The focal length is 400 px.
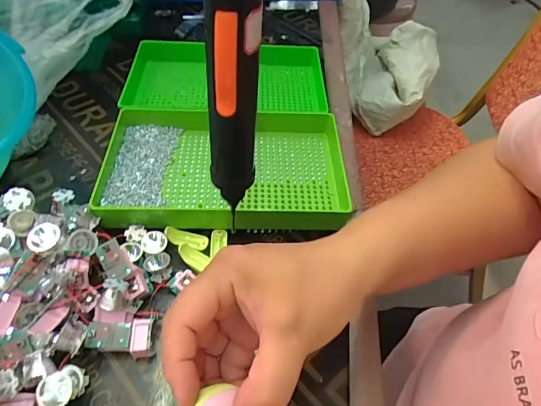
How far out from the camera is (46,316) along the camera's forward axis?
0.299m

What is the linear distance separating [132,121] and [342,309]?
0.348 meters

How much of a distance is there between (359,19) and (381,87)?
158mm

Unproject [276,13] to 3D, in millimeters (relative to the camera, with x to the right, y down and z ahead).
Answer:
(10, -330, 698)

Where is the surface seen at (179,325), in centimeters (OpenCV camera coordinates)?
(-4.9, 6.5, 21.4)

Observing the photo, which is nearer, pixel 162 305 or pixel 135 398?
pixel 135 398

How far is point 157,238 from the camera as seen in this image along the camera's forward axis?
14.82 inches

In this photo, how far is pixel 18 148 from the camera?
447 mm

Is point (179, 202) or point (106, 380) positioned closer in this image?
point (106, 380)

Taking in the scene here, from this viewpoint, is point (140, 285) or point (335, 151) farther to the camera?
point (335, 151)

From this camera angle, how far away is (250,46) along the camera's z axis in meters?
0.232

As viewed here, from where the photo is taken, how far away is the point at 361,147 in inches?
34.86

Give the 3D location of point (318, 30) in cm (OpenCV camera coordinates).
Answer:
(8.0, -28.8, 66.8)

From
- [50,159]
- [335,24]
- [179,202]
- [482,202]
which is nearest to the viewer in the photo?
[482,202]

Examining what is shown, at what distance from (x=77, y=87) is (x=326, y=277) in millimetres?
477

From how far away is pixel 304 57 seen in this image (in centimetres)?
56.3

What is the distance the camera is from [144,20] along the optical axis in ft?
2.061

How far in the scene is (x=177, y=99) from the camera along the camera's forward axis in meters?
0.517

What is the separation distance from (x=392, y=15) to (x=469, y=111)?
1.391 ft

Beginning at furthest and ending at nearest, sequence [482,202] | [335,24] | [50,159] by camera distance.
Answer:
[335,24] > [50,159] > [482,202]

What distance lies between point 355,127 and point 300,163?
0.498 m

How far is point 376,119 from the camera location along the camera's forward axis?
895 mm

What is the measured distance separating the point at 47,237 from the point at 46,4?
0.332 metres
